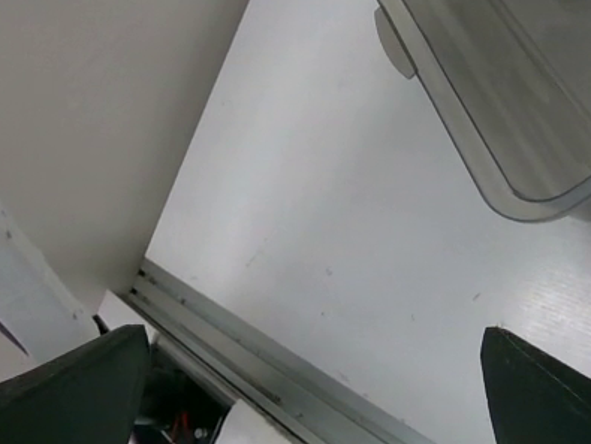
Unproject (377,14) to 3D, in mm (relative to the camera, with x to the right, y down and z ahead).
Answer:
(65, -163, 468)

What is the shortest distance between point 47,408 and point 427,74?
1.167ft

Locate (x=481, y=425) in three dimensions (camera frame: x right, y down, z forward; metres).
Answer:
(0.124, 0.136, 0.377)

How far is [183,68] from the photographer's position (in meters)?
0.905

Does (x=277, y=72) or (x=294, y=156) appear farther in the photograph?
(x=277, y=72)

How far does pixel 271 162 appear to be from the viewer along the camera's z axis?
0.684 metres

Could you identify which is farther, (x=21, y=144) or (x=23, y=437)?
(x=21, y=144)

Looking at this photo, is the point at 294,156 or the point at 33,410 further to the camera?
the point at 294,156

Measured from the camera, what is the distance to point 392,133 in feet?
1.780

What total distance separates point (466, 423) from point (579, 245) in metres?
0.141

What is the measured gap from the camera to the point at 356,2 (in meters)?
0.661

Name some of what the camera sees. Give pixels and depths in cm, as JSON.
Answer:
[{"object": "bin", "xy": [563, 103], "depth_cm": 41.5}]

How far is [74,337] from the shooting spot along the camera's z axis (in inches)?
17.40

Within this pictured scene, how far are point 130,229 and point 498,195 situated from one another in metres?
0.676

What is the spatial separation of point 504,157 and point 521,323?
112mm

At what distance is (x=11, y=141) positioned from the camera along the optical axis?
2.607 feet

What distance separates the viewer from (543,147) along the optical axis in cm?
41.5

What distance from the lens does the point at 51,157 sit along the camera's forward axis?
825 millimetres
